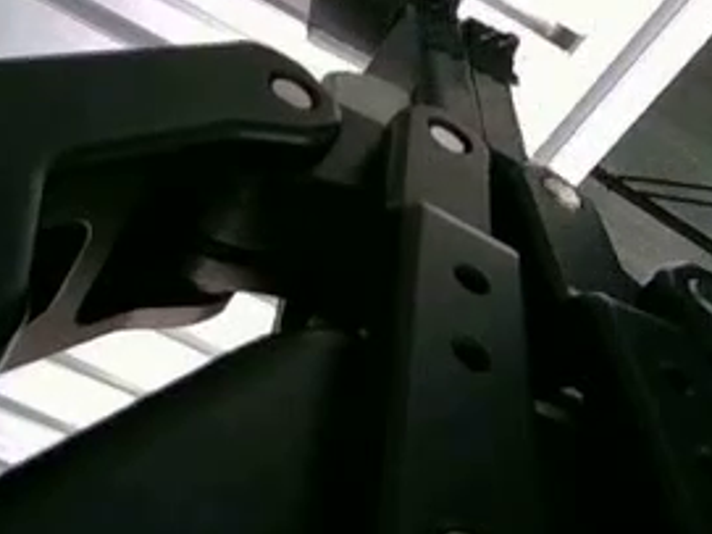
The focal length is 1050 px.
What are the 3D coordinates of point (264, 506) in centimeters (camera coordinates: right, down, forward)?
(-0.6, 1.6, 7.3)

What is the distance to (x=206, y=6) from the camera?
35.6cm

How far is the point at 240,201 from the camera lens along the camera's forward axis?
0.110 meters

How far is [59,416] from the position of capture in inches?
19.07

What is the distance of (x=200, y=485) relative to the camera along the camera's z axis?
0.236ft

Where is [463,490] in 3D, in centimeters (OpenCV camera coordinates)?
(0.7, 1.5, 7.3)

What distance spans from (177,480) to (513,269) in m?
0.041

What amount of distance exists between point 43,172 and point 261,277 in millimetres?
33

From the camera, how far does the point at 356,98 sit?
13.1 centimetres

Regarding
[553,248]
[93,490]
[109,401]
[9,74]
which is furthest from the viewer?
[109,401]

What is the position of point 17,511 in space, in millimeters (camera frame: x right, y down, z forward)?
(-20, 14, 65)

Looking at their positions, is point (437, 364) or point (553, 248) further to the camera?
point (553, 248)

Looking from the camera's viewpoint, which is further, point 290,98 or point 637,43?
point 637,43

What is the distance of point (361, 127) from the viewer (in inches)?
4.83

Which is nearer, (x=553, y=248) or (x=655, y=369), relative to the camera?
(x=655, y=369)

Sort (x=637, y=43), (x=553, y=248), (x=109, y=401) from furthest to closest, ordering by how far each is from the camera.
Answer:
1. (x=109, y=401)
2. (x=637, y=43)
3. (x=553, y=248)

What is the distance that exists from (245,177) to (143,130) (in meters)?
0.015

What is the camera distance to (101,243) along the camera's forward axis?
0.332ft

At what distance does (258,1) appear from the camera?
0.354m

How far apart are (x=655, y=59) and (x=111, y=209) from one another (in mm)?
303

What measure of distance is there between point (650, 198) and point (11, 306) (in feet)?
4.111

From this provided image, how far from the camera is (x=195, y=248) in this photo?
11.2 cm
